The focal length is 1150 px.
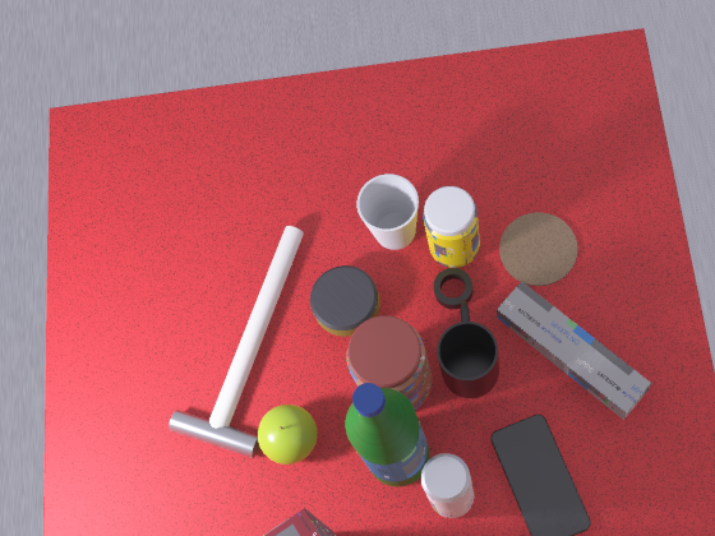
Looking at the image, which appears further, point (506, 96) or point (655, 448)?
point (506, 96)

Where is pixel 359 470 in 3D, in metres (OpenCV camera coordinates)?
(0.002, 0.243, 1.384)

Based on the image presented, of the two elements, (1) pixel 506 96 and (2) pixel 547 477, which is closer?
(2) pixel 547 477

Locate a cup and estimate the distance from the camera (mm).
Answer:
(390, 209), 1479 mm

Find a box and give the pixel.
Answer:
[573, 350]

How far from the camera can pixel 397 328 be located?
50.76 inches

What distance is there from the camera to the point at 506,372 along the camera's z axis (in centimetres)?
140.1

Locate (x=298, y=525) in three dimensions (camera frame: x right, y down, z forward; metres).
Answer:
(-0.060, 0.260, 1.170)

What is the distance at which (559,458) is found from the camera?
134.9 centimetres

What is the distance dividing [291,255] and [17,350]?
120.7 centimetres

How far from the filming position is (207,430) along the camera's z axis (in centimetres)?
139.8

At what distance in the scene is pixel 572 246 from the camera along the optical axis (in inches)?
56.65

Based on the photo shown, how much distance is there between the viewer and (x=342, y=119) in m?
1.55

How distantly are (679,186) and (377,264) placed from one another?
1.16m

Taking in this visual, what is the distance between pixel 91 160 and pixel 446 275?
1.700ft

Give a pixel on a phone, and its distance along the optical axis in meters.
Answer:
(540, 481), 1.343 meters

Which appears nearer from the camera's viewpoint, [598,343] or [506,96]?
[598,343]

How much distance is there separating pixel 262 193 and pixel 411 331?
0.35 metres

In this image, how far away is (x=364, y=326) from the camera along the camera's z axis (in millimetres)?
1295

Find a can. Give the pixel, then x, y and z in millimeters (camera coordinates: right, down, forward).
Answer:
[344,300], at (-17, 40, 1422)

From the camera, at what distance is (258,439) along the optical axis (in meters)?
1.37
